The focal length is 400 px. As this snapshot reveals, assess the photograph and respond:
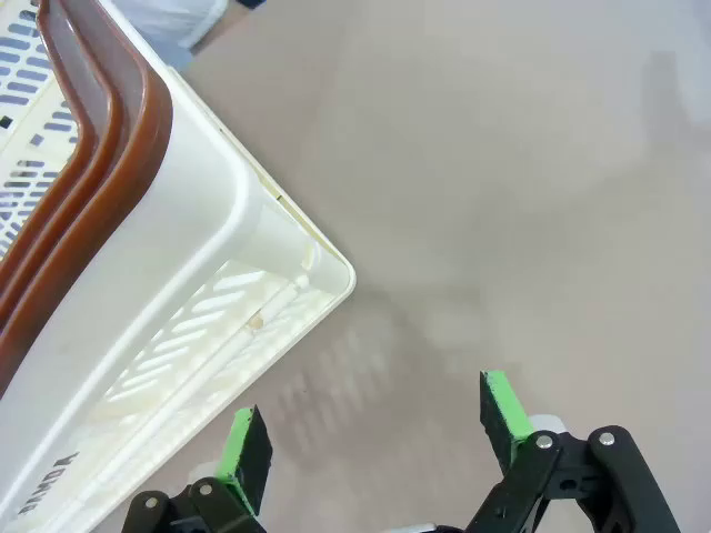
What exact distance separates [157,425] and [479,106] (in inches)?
11.06

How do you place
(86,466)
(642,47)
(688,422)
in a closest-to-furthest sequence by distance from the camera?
(86,466), (688,422), (642,47)

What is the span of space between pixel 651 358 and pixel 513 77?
8.90 inches

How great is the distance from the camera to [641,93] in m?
0.24

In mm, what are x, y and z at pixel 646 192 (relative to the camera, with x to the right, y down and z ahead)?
(210, -58, 236)

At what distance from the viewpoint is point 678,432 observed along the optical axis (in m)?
0.21

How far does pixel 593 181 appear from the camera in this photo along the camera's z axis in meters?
0.24

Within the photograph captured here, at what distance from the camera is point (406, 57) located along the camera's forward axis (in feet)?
0.91

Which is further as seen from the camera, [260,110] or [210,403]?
[260,110]

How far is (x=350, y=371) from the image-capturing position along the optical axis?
250 millimetres

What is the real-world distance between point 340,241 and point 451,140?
4.07 inches

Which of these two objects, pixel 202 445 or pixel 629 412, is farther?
pixel 202 445

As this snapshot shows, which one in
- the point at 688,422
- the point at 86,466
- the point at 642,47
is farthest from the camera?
the point at 642,47

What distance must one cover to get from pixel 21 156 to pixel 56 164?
3.8 cm

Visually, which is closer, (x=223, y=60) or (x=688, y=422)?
(x=688, y=422)

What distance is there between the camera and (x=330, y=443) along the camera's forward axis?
0.24 meters

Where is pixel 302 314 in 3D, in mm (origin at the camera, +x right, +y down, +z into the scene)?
(-29, 23, 214)

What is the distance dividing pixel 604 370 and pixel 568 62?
23.2 centimetres

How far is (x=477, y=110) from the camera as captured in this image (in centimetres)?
26.2

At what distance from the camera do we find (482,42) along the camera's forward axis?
26.9cm

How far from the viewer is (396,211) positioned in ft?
0.85

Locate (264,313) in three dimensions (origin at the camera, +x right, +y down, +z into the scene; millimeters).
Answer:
(-36, 16, 156)

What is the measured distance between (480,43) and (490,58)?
16 millimetres
